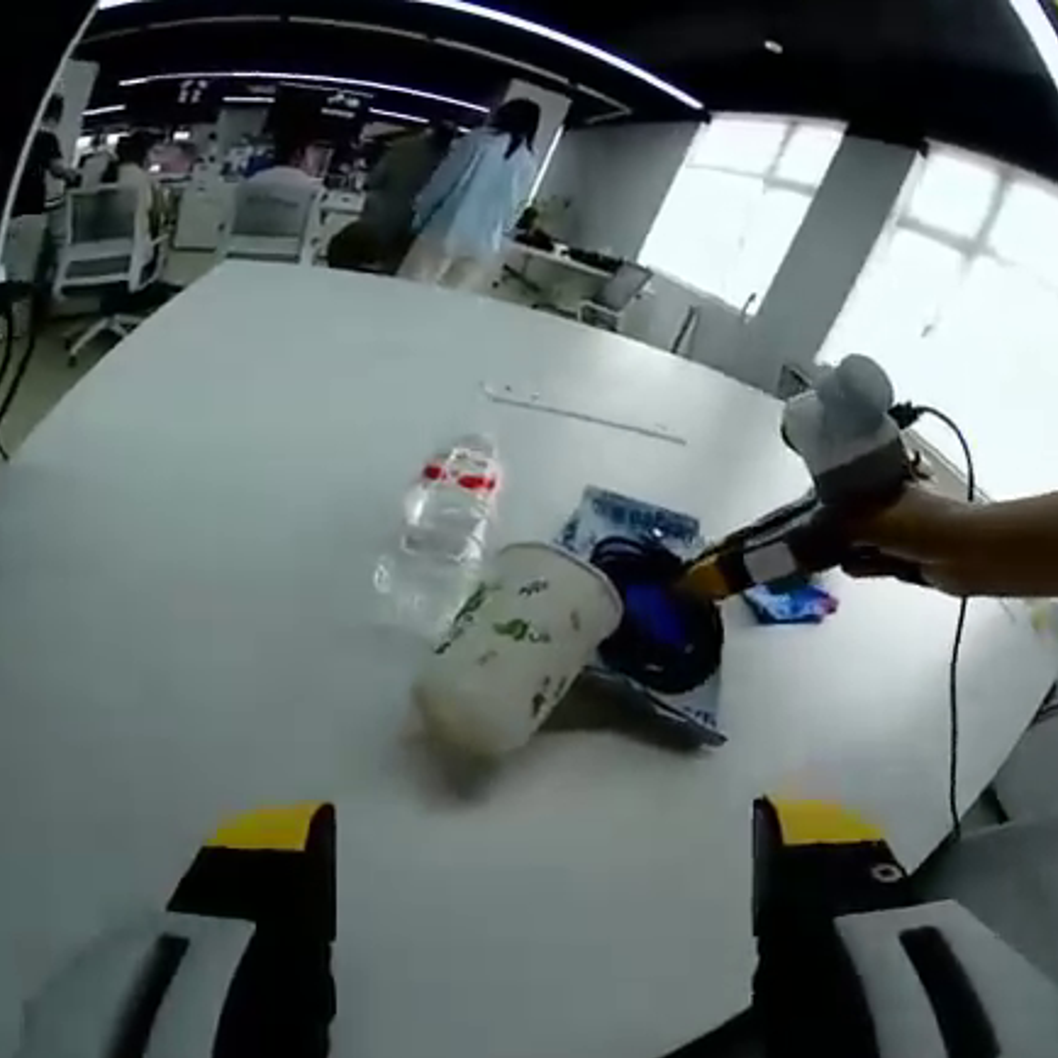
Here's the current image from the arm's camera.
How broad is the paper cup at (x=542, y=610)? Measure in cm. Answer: About 5.3 centimetres
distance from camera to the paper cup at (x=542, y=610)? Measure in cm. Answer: About 20.9 centimetres
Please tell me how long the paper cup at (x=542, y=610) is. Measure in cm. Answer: About 9.6 centimetres
